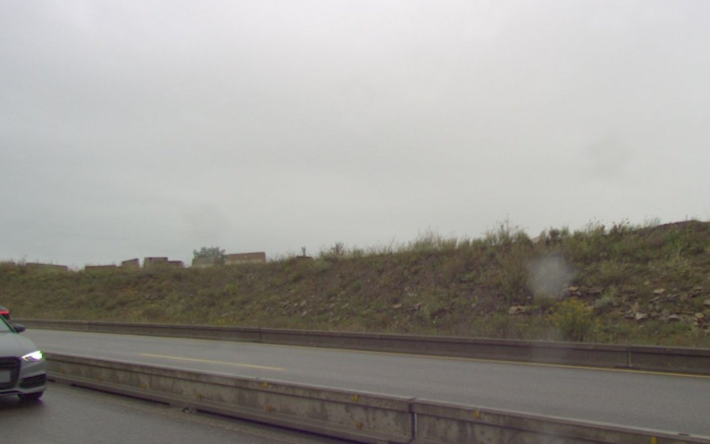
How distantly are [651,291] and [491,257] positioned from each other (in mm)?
8294

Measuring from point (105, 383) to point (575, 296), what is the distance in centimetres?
1612

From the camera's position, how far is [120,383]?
33.1ft

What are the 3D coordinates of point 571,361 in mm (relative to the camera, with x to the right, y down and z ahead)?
(4379, 2727, 12712)

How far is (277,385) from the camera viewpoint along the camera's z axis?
10886mm

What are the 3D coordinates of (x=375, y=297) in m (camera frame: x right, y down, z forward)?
(0.93, 3.27, 28.97)

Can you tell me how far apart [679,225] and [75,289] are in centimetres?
4040

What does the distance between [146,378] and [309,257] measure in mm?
29758

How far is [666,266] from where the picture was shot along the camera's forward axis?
67.4 feet

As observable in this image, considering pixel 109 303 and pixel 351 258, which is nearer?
pixel 351 258

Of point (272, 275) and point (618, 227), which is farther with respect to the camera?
point (272, 275)

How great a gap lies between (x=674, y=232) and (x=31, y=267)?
54170mm

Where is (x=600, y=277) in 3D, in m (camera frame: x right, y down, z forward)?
(8.50, 1.84, 21.85)

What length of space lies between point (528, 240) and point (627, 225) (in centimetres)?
421

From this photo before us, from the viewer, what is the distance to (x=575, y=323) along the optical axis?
18.0 metres

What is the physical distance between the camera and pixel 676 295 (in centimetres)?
1905

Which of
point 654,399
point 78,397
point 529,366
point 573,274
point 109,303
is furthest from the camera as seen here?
point 109,303

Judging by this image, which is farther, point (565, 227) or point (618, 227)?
point (565, 227)

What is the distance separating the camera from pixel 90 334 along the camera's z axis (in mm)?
28065

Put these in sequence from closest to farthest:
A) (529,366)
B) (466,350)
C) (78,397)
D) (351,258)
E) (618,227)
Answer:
(78,397) → (529,366) → (466,350) → (618,227) → (351,258)

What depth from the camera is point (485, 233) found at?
28901 millimetres

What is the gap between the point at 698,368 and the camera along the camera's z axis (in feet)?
35.8

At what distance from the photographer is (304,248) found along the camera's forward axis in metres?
36.9
